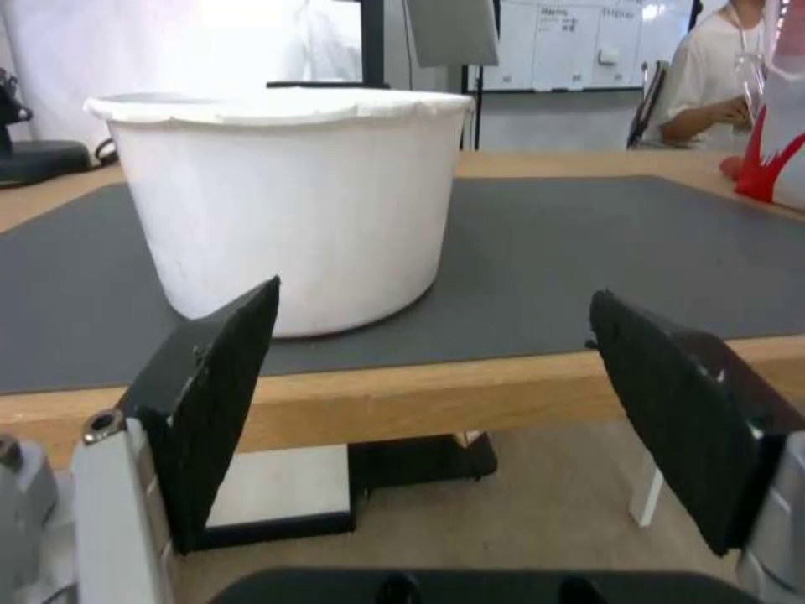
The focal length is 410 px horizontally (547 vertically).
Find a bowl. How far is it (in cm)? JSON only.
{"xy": [293, 210], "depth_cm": 20.4}
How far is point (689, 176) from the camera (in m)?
0.64
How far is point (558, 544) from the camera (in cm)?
110.1
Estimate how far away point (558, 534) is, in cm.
112.3
